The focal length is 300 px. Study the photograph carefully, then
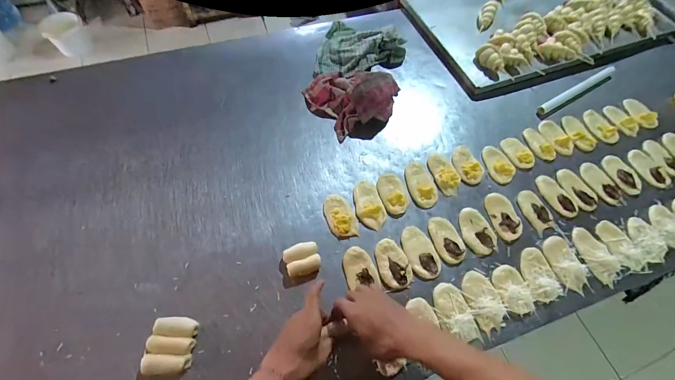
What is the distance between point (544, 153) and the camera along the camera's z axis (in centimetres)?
67.7

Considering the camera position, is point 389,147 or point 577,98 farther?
point 577,98

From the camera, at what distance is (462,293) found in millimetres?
532

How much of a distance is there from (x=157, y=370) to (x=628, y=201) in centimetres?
93.7

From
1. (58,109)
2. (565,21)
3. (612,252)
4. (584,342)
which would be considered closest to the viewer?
(612,252)

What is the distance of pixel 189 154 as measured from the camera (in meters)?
0.662

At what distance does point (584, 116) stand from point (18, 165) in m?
1.274

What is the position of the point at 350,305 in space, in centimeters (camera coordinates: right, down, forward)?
(1.8, 16.5, 42.9)

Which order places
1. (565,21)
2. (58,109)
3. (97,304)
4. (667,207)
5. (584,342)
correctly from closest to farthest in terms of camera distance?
(97,304) < (667,207) < (58,109) < (565,21) < (584,342)

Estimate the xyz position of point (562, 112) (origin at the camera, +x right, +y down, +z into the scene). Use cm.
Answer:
(55.3, -19.1, 73.8)

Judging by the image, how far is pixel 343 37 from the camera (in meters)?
0.811

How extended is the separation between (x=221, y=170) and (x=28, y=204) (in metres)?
0.351

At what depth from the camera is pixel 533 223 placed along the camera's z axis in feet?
1.965

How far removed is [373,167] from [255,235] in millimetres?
286

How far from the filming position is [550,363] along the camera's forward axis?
1.350m

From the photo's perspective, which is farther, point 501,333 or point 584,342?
point 584,342

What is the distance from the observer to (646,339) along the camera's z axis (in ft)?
4.180

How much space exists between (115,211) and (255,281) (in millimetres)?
316

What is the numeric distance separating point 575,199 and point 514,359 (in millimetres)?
1123

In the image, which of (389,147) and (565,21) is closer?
(389,147)

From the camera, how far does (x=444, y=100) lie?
2.474ft

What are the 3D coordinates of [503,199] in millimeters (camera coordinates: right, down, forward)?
(339, 18, 616)

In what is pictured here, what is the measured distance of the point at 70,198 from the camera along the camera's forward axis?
58.5 centimetres
